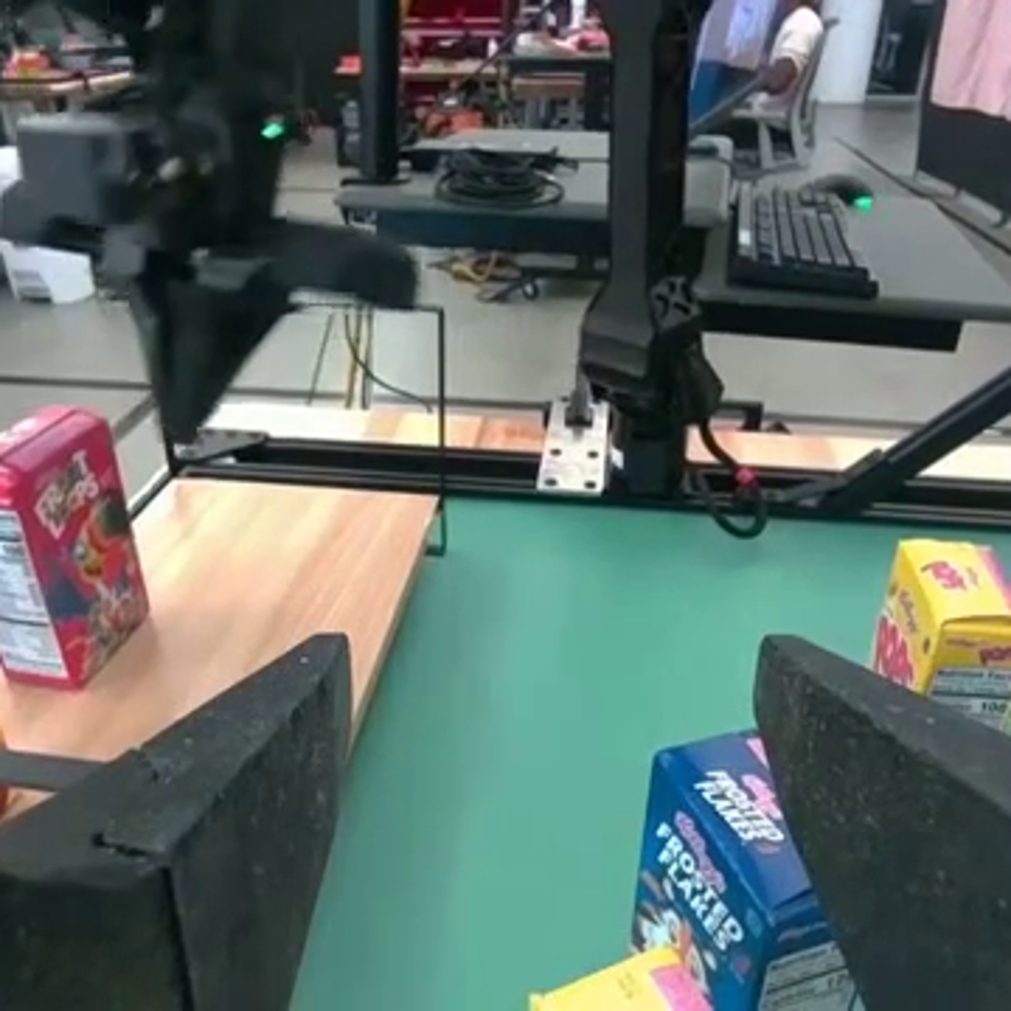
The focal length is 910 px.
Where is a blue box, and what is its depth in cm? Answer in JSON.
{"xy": [725, 897], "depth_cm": 28.1}
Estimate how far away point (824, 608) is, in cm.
58.5
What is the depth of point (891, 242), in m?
1.17
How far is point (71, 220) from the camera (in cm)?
34.4
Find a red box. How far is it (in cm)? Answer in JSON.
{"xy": [32, 490], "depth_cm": 40.9}
